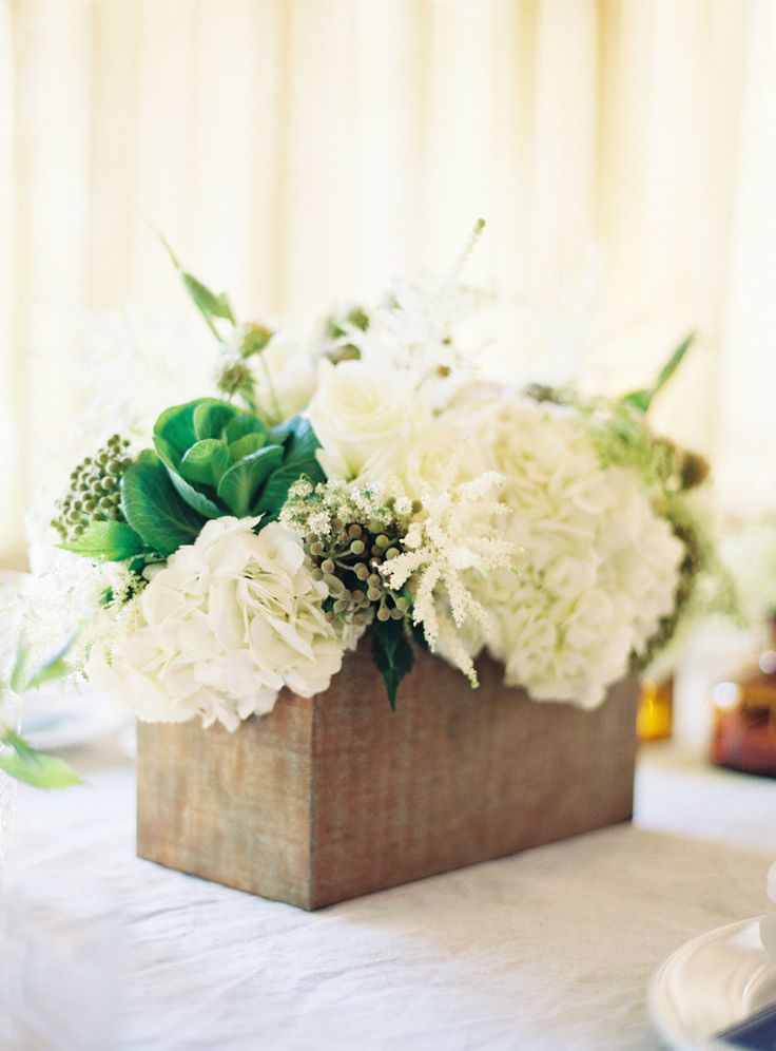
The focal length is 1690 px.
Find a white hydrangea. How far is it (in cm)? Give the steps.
Location: (569, 557)
Edge pixels: (544, 405), (593, 705)
Apparent span = √((593 - 544)² + (705 - 405)²) = 304 px
Actual span ≈ 17.6 cm
Distance from the camera = focal length × actual span / apparent span = 1690 × 17.6 / 304 = 97.8 cm
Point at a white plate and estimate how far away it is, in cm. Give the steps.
Location: (69, 718)
Edge pixels: (22, 721), (127, 714)
Apparent span = √((127 - 22)² + (721 - 714)²) = 105 px
Actual span ≈ 7.6 cm
Distance from the camera = focal length × actual span / apparent span = 1690 × 7.6 / 105 = 122.3 cm
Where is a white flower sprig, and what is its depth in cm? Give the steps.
Location: (451, 559)
Edge pixels: (432, 650), (468, 481)
Apparent span = √((468 - 432)² + (650 - 481)²) = 173 px
Actual span ≈ 8.8 cm
Distance from the camera = focal length × actual span / apparent span = 1690 × 8.8 / 173 = 86.0 cm
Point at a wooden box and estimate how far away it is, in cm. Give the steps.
Location: (382, 782)
Edge pixels: (137, 820), (635, 748)
Apparent span = √((635 - 137)² + (820 - 748)²) = 503 px
Actual span ≈ 28.5 cm
Distance from the camera = focal length × actual span / apparent span = 1690 × 28.5 / 503 = 95.8 cm
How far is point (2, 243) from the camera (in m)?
1.290
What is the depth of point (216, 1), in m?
1.433
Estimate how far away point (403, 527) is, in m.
0.873
